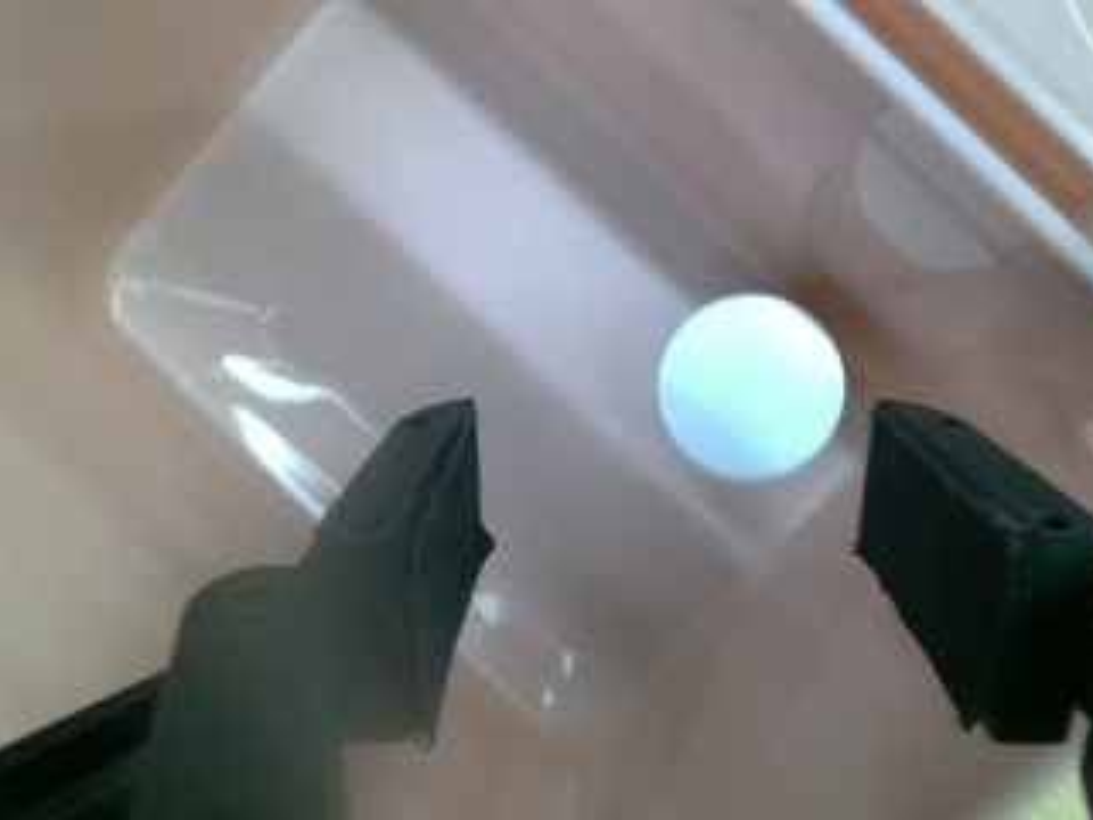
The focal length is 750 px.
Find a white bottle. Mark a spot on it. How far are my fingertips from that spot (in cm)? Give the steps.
Where the fingertips would meet: at (665, 452), depth ≈ 11.2 cm
White bottle: at (753, 387), depth ≈ 16.0 cm
Ahead = object depth − fingertip depth = 16.0 − 11.2 = 4.8 cm
Right of the fingertips ≈ 2.3 cm
Down from the fingertips ≈ -1.1 cm
Distance = √(ahead² + right² + down²) = √(4.8² + 2.3² + (-1.1)²) = 5.4 cm
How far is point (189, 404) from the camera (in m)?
0.223
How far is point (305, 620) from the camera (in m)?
0.062
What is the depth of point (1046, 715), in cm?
7.4
